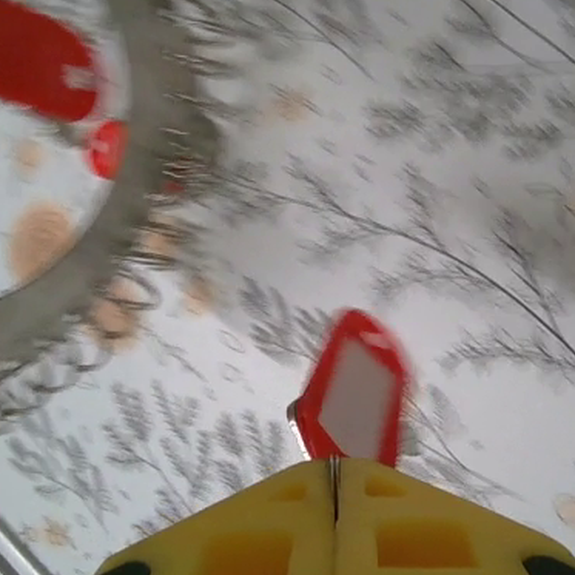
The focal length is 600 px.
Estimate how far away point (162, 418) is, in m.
0.227
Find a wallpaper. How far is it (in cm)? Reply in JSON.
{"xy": [518, 125], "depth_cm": 17.4}
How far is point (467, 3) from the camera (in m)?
0.178
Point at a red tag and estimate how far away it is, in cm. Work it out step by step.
Location: (108, 144)
Endpoints: (99, 176), (113, 120)
Span in pixels = sqrt((113 - 99)^2 + (176 - 120)^2) = 58 px
Real span: about 2.2 cm
Depth = focal length * real span / span in pixels = 600 * 2.2 / 58 = 22.8 cm
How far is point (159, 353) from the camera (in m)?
0.226
